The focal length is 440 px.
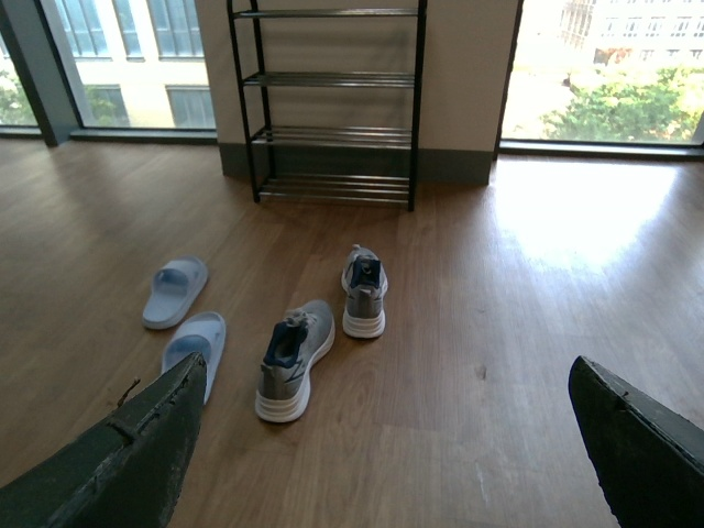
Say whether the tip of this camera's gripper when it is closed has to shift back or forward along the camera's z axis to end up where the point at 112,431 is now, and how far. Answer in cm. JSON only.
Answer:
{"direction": "back", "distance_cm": 2.8}

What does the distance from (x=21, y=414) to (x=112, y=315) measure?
264mm

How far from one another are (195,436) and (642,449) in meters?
0.086

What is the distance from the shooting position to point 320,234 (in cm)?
123.1

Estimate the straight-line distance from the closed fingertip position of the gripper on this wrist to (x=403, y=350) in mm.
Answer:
762

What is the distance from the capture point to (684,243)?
3.939 ft

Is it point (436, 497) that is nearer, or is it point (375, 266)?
point (436, 497)

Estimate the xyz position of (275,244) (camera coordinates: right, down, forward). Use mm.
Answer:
(-207, -66, 1191)

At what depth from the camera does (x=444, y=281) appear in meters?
1.043

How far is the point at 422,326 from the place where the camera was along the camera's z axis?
0.904 metres

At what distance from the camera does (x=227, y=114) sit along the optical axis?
149.6 centimetres

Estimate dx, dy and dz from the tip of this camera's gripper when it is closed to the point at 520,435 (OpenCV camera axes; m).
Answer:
(0.261, 0.242, 0.592)

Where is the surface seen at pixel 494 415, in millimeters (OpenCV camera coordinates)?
(236, 243, 724)

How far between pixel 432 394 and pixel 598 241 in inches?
29.99

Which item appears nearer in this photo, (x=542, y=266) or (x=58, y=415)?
(x=58, y=415)

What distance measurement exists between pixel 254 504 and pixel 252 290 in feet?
1.632

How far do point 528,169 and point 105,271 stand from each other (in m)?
1.460

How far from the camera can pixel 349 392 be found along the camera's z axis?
0.762m

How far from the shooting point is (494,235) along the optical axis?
123.5 centimetres

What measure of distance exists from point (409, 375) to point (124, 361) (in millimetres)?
543

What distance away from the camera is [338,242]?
1.196m

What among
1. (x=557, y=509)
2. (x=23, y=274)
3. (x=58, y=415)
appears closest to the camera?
(x=557, y=509)

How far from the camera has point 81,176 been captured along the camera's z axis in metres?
1.635

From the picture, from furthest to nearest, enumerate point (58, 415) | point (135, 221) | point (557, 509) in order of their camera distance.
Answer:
point (135, 221), point (58, 415), point (557, 509)

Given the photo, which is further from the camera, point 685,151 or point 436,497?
point 685,151

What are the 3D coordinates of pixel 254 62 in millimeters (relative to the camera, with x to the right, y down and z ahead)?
(-307, -652, 1374)

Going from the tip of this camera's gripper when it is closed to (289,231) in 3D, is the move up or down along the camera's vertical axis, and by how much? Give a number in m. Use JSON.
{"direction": "up", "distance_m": 0.129}
